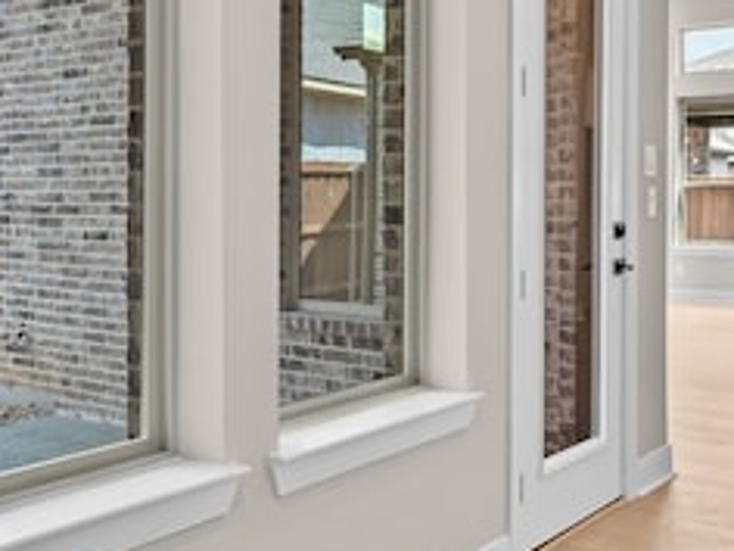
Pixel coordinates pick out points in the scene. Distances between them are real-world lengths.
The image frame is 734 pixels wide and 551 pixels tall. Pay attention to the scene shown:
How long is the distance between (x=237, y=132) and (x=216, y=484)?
69cm

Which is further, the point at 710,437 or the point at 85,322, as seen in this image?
the point at 710,437

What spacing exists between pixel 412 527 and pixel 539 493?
757mm

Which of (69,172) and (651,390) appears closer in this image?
(69,172)

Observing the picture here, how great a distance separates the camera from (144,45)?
91.0 inches

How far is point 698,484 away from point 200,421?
8.57 feet

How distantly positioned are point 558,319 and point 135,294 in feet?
6.19

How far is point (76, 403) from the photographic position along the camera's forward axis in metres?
2.26

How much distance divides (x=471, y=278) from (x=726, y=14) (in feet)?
29.6

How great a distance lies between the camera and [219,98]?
222cm

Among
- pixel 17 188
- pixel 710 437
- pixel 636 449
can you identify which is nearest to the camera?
pixel 17 188

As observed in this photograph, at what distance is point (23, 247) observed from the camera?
2173 millimetres

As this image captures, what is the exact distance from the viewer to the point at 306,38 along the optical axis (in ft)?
9.18

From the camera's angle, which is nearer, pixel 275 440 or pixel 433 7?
pixel 275 440

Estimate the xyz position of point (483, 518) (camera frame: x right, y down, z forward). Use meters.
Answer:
(0.32, 0.67, 3.23)

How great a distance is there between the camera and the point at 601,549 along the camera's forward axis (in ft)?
11.7

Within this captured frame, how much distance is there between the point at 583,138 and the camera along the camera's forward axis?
3.89 metres

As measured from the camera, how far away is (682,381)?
6.67 metres

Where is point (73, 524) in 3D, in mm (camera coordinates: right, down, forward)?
(-487, 407, 1927)

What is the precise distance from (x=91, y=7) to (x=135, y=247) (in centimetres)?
50

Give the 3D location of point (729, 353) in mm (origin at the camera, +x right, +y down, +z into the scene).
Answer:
(2461, 513, 7779)

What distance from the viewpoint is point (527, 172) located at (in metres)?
3.31

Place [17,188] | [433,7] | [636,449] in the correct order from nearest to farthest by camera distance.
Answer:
[17,188]
[433,7]
[636,449]
